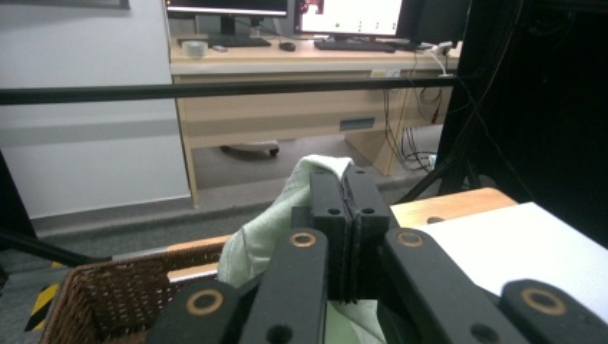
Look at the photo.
### How much more remote from the camera is the surface at x=564, y=60 than the surface at x=446, y=330?
The gap is 1.28 m.

### Distance from camera: which is greater, the surface at x=380, y=17 or the surface at x=142, y=316?
Farther: the surface at x=380, y=17

### Please identify which of the surface at x=154, y=106 and the surface at x=476, y=166 is nearest the camera.
Closer: the surface at x=154, y=106

### What's the camera depth reading for the surface at x=366, y=126?
Roughly 1.78 m.

